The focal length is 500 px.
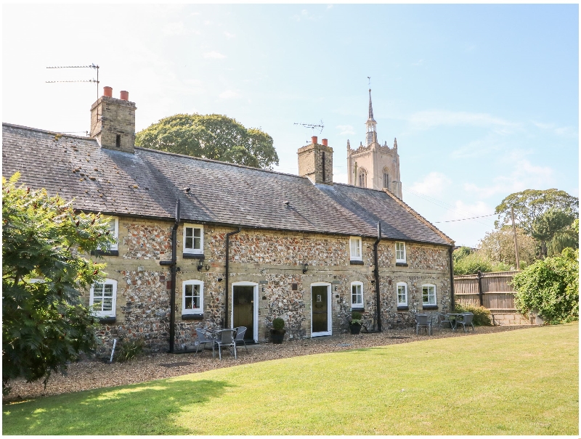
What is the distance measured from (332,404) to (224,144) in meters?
30.2

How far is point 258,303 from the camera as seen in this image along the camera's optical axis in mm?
17531

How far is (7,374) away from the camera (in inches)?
348

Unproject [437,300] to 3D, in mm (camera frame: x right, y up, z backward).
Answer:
(7004, -3839, -23578)

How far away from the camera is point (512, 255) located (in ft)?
148

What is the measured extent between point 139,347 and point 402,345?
791 centimetres

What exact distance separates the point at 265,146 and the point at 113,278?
23852 mm

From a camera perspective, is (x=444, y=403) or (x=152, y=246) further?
(x=152, y=246)

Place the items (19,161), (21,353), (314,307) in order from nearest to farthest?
(21,353), (19,161), (314,307)

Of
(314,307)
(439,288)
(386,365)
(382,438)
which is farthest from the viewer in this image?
(439,288)

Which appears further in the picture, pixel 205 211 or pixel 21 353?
pixel 205 211

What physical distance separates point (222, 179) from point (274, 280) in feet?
16.0

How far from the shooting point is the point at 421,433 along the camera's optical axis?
19.3 feet

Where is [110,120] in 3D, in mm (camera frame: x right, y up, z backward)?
(-6613, 3646, -18141)

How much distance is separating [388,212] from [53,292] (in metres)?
18.3

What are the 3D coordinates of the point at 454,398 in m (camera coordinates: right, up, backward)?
(2.50, -2.73, -7.56)

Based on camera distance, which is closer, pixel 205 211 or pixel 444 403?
pixel 444 403

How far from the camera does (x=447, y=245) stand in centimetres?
2439

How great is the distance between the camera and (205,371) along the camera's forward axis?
1189 centimetres

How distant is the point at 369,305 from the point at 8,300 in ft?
48.7

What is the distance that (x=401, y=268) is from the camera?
2220cm

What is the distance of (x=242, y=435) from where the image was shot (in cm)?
603

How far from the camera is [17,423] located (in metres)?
7.17
